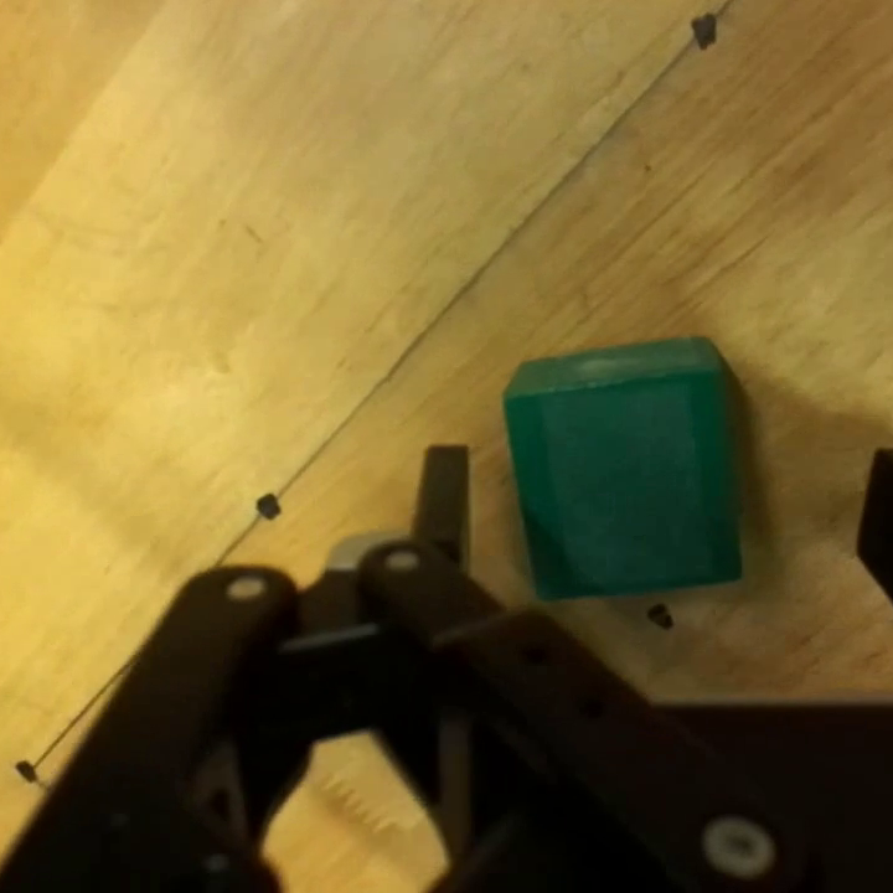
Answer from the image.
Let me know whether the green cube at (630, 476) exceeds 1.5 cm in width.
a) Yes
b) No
a) Yes
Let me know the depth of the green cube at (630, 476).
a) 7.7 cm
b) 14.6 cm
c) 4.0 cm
b) 14.6 cm
